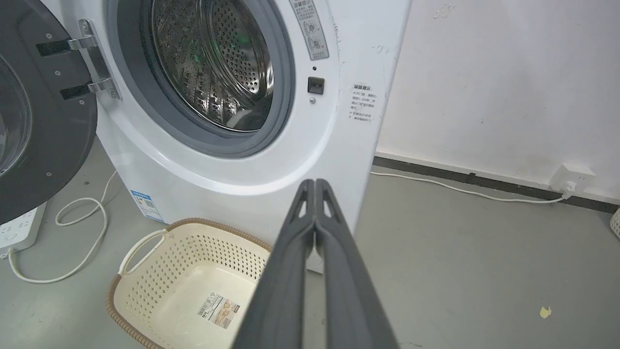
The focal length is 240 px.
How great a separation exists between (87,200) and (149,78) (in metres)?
0.644

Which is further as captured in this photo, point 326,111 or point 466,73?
point 466,73

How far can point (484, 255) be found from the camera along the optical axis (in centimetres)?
72.3

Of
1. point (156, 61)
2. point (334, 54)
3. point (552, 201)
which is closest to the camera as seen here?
point (334, 54)

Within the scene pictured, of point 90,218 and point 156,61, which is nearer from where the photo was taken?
point 156,61

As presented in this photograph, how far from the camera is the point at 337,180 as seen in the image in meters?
0.430

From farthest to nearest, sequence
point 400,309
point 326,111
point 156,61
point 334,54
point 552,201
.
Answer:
point 552,201
point 400,309
point 156,61
point 326,111
point 334,54

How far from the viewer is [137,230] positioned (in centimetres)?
75.6

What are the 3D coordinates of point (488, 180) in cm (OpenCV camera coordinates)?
(69.3, -4.0, 92.0)

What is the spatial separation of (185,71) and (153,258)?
0.433 metres

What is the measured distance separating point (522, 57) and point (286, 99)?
795 mm

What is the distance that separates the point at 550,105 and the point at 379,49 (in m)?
0.832

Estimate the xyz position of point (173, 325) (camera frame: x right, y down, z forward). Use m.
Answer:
(-0.324, 0.318, 0.543)

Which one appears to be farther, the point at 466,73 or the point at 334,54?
the point at 466,73

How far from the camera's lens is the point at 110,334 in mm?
538

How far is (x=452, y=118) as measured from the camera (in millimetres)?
851

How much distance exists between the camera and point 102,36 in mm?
428

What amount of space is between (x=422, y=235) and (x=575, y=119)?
633 mm

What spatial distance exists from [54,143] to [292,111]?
1.570ft

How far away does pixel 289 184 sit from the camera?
1.545ft

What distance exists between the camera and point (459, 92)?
0.801 metres

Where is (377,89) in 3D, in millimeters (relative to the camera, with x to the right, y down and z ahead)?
(90, -138, 324)

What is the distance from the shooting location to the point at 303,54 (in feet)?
1.128
